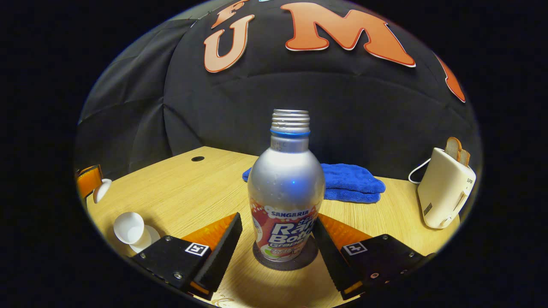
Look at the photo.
camera to the spot at (173, 173) distance pls
Report lengths in cm. Digits only.
Answer:
32.5
Please compute the straight-line distance between the spot at (281, 115) and the spot at (180, 93). Report lengths in cm. Digits only.
Answer:
67.2
Looking at this photo, is the spot at (323, 102) or the spot at (248, 257) farther from where the picture was taken?
Answer:
spot at (323, 102)
please estimate depth for the spot at (180, 93)
Report lengths in cm. Digits only.
Answer:
45.8
Give me the direct distance from the spot at (248, 257) to the spot at (279, 174). Report lengths in cm. Digits only.
Answer:
13.4
